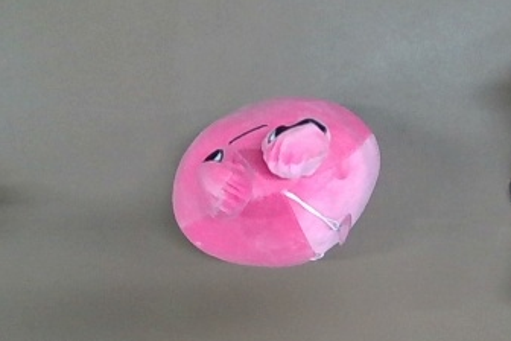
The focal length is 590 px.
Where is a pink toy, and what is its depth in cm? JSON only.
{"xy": [276, 180], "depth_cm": 45.4}
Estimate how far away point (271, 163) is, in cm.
42.4
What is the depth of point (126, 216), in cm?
61.1
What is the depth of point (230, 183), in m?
0.412
